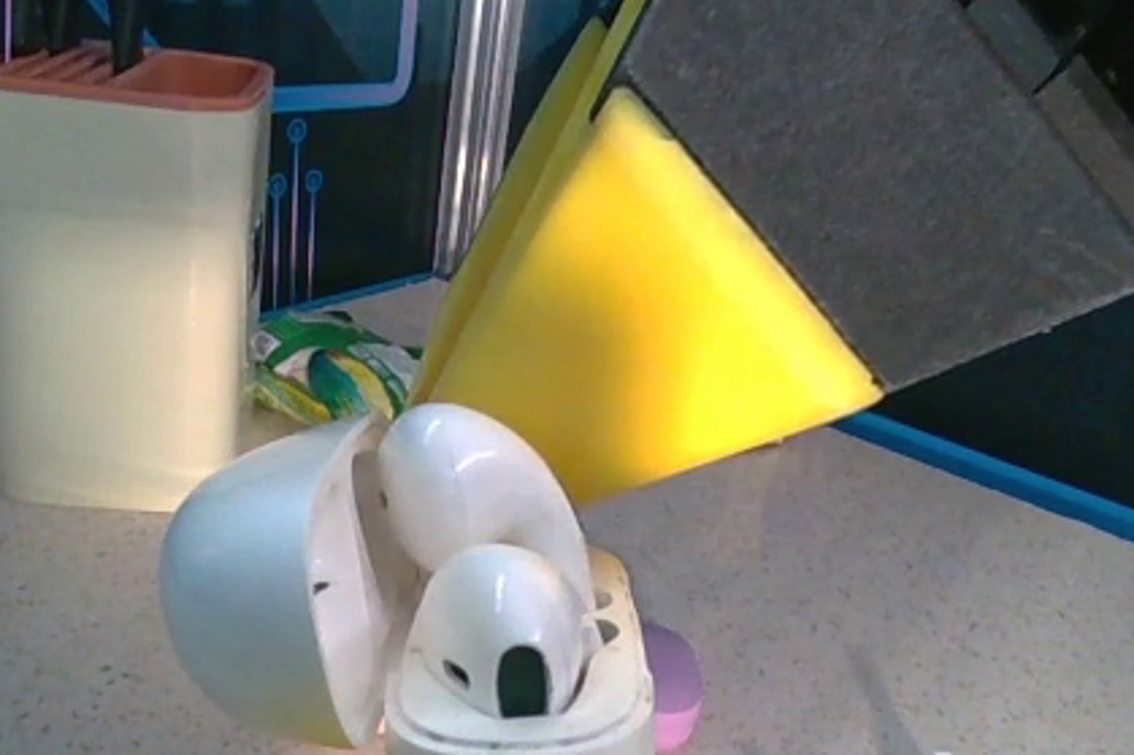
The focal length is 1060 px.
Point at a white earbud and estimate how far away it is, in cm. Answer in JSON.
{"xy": [504, 631], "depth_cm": 7.2}
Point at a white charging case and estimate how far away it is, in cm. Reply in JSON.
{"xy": [288, 588], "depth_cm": 6.9}
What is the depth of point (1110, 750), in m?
0.456
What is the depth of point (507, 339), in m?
0.096
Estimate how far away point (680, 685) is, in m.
0.415
